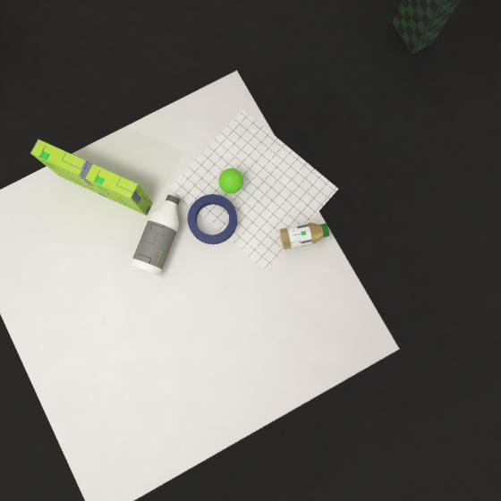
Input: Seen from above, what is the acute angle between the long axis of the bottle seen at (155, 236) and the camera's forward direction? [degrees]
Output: 21 degrees
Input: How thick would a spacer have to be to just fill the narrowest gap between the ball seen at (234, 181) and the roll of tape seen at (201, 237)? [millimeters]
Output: 11 millimetres
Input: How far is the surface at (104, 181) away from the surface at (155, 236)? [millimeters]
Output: 154 millimetres
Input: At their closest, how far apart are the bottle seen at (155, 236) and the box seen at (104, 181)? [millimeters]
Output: 18 millimetres
